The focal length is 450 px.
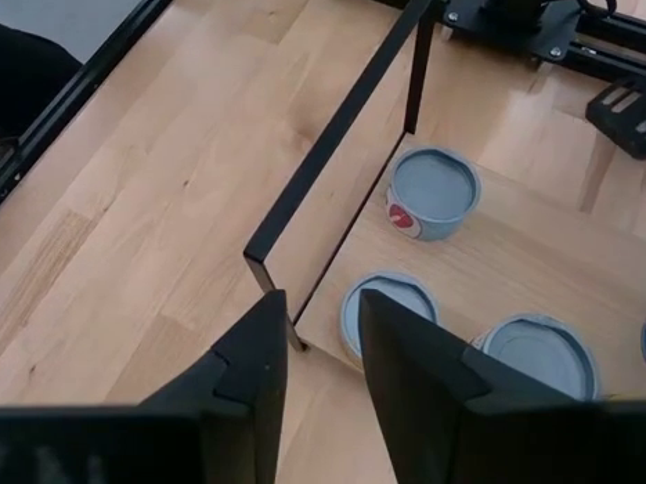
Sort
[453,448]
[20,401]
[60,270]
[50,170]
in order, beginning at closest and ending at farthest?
[453,448], [20,401], [60,270], [50,170]

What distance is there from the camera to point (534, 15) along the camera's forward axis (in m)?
0.448

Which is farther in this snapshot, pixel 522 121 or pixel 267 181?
pixel 522 121

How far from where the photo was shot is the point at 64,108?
41.7 centimetres

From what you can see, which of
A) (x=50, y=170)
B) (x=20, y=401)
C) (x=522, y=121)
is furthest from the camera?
(x=522, y=121)

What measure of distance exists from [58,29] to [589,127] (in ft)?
5.016

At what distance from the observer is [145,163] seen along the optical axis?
403 millimetres

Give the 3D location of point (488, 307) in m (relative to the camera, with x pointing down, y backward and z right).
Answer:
(0.047, -0.331, 0.119)

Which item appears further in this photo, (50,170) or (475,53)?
(475,53)

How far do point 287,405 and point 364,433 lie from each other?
6.0cm

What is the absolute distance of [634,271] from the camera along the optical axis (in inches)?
13.87

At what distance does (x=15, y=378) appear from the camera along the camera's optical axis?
0.326 metres

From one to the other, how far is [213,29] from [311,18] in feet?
0.353

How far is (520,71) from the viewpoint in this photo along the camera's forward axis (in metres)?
0.465

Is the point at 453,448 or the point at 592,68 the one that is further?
the point at 592,68

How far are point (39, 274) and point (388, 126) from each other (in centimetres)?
34.2

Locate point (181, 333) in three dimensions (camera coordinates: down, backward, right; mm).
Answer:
(74, -347, -114)

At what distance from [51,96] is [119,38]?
9.4 cm

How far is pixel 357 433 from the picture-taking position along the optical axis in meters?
0.330

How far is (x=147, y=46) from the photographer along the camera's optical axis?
45.7 centimetres

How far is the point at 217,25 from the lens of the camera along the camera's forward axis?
0.472 meters

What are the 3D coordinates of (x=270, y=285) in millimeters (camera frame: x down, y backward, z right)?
(21, -214, -26)

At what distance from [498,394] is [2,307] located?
1.341ft
